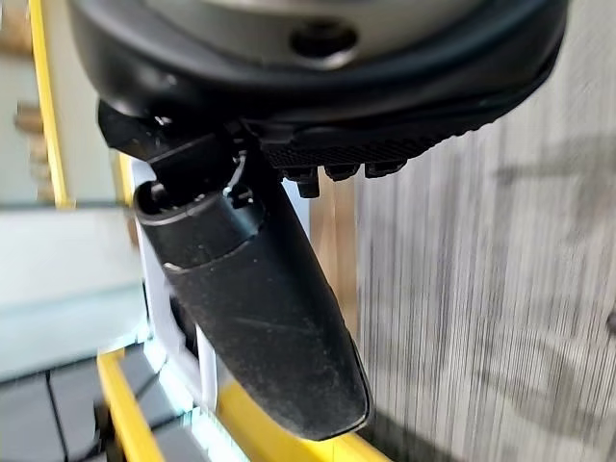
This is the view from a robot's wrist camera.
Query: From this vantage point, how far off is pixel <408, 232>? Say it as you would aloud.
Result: Seven hundred thirty-six millimetres
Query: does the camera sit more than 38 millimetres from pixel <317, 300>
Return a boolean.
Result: True
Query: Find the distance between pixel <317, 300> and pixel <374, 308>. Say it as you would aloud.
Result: Eight hundred thirteen millimetres
